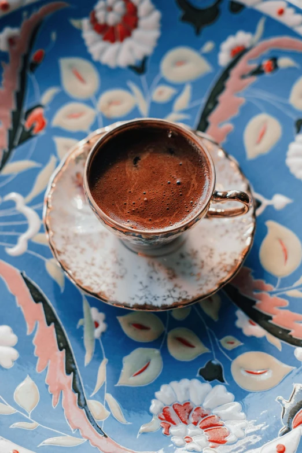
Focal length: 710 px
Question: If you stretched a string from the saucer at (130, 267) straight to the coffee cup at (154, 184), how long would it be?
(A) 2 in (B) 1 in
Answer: A

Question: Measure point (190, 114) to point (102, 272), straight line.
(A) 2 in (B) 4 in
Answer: B

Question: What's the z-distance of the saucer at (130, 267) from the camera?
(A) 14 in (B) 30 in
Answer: A

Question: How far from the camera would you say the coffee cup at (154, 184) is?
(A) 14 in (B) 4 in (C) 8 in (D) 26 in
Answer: A

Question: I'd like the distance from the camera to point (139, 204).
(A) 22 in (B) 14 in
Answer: B

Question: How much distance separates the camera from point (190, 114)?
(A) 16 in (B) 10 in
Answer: A

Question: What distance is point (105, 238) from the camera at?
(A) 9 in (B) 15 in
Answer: B

